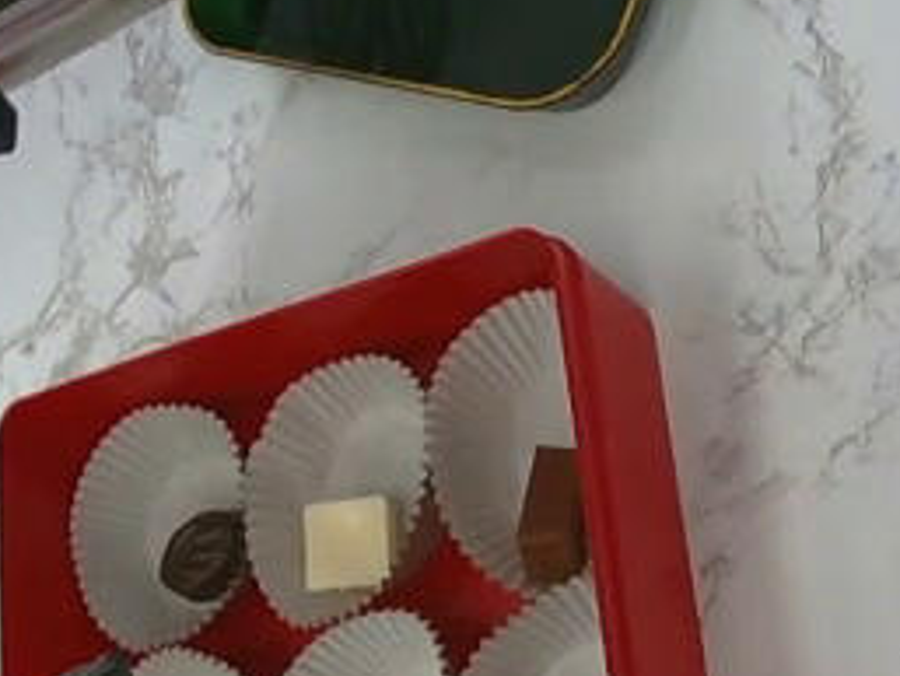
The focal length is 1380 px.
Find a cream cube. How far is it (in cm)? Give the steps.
Position in the image: (344, 530)
Endpoints: (350, 502), (350, 590)
Size in the image = 590 − 502 = 88 px
True size ≈ 2.7 cm
Depth = focal length × true size ÷ size in the image = 1380 × 2.7 ÷ 88 = 42.3 cm
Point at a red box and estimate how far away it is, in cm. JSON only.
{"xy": [407, 313], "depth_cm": 39.9}
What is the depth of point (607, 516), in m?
0.338
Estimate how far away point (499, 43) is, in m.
0.446
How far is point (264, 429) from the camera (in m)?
0.425
